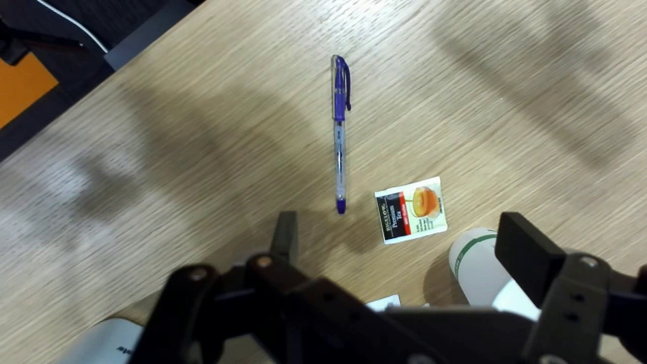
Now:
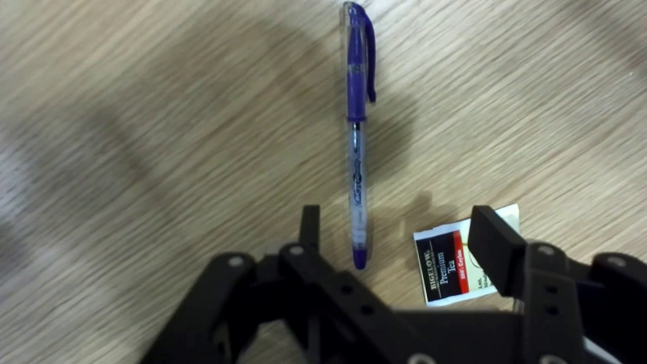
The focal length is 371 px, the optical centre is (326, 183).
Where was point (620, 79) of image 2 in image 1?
[495, 101]
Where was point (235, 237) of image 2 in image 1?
[265, 190]
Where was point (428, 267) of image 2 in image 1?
[384, 215]
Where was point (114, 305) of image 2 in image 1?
[187, 232]
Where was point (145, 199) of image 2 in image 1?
[214, 163]
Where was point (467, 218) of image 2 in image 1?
[407, 184]
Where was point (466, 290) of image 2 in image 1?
[409, 232]
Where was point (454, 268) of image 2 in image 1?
[400, 216]
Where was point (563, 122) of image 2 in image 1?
[464, 126]
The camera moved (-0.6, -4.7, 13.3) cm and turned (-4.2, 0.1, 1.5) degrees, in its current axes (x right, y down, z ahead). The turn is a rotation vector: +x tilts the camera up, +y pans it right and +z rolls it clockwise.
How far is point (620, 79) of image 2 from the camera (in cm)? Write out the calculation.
Same point in image 1: (495, 101)
Lens distortion: small
With the camera's turn undone = (495, 101) rotated by (4.2, -0.1, -1.5) degrees = (495, 68)
Shift in x = 495 - 620 = -125 px
Pixels from centre = 495 - 326 = 169 px
Depth = (focal length * move right - pixels from centre * move ahead) / shift = (371 * (-0.6) - 169 * 13.3) / (-125) = (-222.6 - 2247.7) / (-125) = -2470.3 / (-125) = 19.8 cm
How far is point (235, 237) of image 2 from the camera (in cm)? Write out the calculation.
Same point in image 1: (265, 190)
Lens distortion: small
With the camera's turn undone = (265, 190) rotated by (4.2, -0.1, -1.5) degrees = (264, 164)
Shift in y = 164 - 237 = -73 px
Pixels from centre = 164 - 183 = -19 px
Depth = (focal length * move down - pixels from centre * move ahead) / shift = (371 * (-4.7) - (-19) * 13.3) / (-73) = (-1743.7 - (-252.7)) / (-73) = -1491 / (-73) = 20.4 cm
